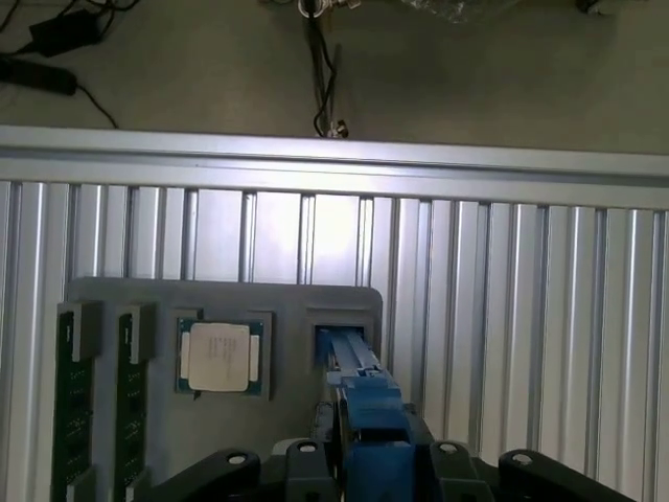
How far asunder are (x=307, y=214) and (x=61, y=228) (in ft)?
0.552

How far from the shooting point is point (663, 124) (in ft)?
3.708

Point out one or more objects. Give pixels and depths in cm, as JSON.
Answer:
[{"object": "slatted metal table", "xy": [502, 271], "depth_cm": 28.0}, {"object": "small square chip", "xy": [220, 355], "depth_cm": 25.0}]

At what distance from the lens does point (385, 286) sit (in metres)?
0.279

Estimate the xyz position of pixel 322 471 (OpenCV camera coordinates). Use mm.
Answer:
(-3, 50, 95)

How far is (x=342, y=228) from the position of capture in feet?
0.918

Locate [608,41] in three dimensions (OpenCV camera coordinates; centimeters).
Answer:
(77.1, -60.1, 114.0)

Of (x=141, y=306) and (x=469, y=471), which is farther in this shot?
(x=141, y=306)

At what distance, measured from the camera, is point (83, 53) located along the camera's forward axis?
114.2 cm

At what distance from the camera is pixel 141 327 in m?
0.247

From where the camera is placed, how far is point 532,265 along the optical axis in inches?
11.03

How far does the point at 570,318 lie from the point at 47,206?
0.365m

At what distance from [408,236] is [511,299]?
0.271ft

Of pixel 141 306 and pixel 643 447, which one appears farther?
pixel 643 447

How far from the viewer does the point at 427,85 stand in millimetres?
1127

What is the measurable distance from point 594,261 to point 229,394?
0.262 m

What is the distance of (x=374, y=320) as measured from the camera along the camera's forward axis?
26.7cm

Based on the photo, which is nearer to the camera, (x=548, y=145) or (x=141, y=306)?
(x=141, y=306)
